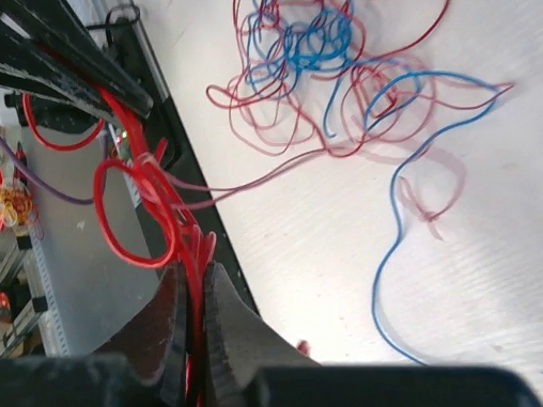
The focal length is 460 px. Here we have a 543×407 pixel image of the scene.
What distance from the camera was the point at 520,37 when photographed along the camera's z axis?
0.267 metres

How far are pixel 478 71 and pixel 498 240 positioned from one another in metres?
0.097

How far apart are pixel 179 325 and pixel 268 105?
1.035ft

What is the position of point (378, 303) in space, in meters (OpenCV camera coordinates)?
(0.073, 0.070, 0.333)

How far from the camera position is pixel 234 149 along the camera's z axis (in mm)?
417

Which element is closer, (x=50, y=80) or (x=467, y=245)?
(x=50, y=80)

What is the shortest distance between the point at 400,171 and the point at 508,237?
7.3 cm

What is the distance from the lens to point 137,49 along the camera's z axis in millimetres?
506

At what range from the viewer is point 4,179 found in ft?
2.577

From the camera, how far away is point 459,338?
0.298 meters

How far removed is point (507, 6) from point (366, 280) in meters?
0.184

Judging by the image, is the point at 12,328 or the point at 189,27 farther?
the point at 12,328

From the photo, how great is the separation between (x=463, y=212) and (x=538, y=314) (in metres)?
0.067

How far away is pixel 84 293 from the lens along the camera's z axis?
0.661 meters

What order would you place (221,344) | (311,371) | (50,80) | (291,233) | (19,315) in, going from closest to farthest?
1. (311,371)
2. (221,344)
3. (50,80)
4. (291,233)
5. (19,315)

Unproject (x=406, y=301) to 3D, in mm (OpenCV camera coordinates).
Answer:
(87, 65, 319)

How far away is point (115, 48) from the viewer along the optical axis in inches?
20.80

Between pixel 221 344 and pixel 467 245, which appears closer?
pixel 221 344

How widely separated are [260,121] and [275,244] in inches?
4.12

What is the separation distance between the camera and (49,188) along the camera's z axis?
69.7 cm

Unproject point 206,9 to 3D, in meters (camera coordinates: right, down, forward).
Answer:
(-0.062, -0.182, 0.429)

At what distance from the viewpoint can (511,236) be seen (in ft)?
0.905

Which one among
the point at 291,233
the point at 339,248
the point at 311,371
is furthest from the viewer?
the point at 291,233
